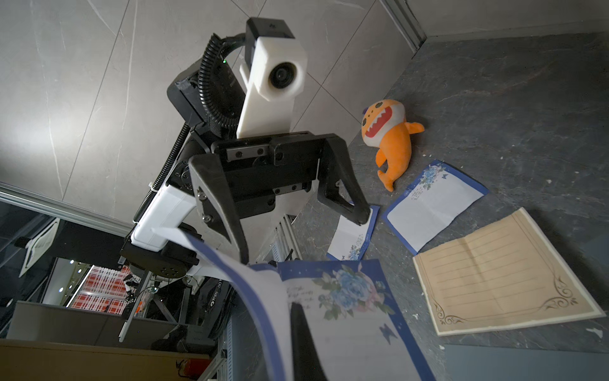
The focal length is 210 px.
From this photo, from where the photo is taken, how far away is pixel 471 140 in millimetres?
429

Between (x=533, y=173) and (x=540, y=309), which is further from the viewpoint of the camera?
(x=533, y=173)

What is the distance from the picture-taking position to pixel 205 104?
0.209 meters

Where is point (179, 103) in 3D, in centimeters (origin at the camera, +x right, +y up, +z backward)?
(-11.7, 8.3, -21.8)

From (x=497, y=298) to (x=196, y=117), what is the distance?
18.57 inches

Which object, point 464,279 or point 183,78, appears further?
point 464,279

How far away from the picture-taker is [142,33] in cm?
51.2

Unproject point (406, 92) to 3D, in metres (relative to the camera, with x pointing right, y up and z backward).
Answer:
(0.328, 0.266, -0.615)

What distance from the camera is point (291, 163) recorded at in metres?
0.202

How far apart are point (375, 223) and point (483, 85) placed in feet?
1.167

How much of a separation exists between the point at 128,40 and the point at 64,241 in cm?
62.9

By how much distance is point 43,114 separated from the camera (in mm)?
533

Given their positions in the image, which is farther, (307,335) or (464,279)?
(464,279)

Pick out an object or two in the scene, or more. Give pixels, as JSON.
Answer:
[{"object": "sheet", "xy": [349, 313]}]

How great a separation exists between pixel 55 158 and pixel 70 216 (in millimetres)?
173

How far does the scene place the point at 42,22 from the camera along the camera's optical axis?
0.462 meters

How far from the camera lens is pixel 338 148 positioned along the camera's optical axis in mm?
194

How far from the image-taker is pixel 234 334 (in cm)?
77.9
